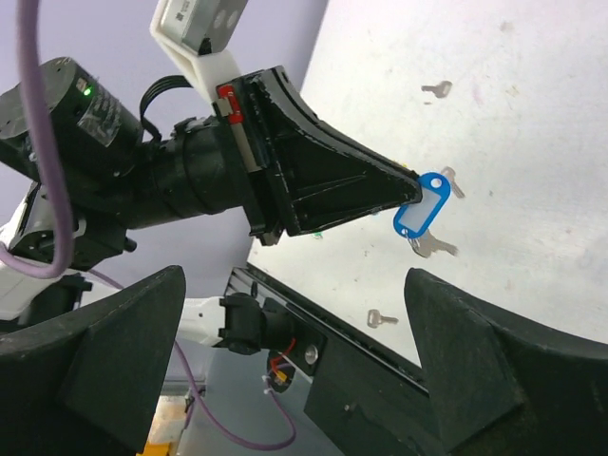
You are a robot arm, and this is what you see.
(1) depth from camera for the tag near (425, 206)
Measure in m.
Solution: 0.240 m
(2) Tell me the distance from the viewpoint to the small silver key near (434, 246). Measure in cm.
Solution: 47.2 cm
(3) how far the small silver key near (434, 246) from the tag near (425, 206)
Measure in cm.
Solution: 25.1 cm
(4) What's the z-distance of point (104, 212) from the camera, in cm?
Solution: 24.5 cm
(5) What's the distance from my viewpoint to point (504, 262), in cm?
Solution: 39.7 cm
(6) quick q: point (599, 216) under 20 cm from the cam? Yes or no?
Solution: no
